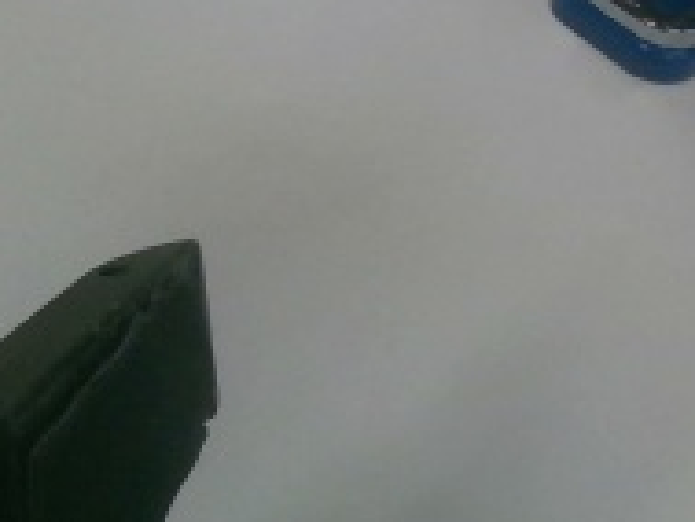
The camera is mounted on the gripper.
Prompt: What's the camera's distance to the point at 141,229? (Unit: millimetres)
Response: Close to 203 mm.

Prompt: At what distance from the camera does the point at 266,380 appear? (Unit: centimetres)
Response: Approximately 17.6 cm.

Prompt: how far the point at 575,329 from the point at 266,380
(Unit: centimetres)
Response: It's about 7.1 cm.

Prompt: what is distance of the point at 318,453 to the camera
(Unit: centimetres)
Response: The camera is 16.6 cm from the point at 318,453.

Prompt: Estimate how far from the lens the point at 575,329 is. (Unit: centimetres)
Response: Close to 18.3 cm.

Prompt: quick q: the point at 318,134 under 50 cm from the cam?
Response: yes

